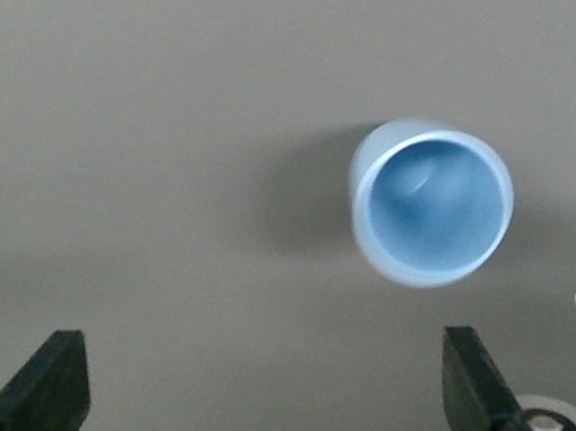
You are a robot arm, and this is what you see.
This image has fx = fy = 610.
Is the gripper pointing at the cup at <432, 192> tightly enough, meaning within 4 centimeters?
no
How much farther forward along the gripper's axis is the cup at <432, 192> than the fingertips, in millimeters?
244 millimeters more.
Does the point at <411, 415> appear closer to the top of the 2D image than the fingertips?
No.
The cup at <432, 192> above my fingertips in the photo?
Yes.
